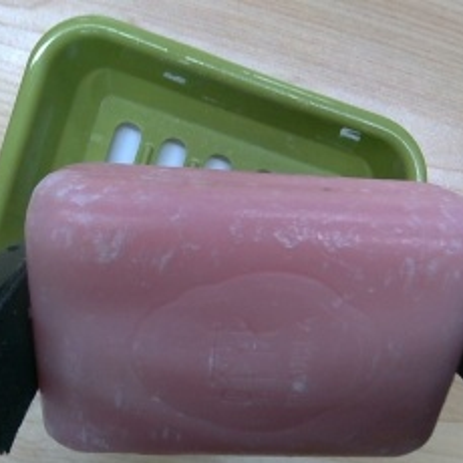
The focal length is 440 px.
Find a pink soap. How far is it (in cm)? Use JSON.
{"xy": [256, 298], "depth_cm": 6.7}
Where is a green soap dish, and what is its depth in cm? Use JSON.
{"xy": [117, 83], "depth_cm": 15.3}
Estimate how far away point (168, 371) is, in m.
0.071
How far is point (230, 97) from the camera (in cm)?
14.0
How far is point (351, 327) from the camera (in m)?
0.069
